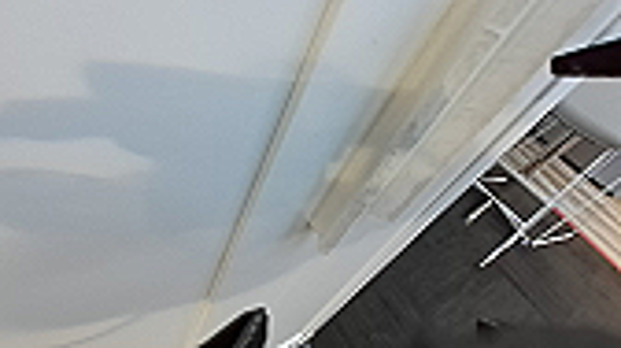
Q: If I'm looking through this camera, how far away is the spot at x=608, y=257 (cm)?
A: 204.0 cm.
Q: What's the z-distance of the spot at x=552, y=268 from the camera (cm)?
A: 180.3 cm.
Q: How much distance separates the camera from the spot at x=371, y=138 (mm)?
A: 205 mm.
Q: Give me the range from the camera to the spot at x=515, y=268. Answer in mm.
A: 1701 mm.
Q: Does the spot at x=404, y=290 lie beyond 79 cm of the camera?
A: Yep.
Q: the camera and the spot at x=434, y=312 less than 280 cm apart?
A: Yep.
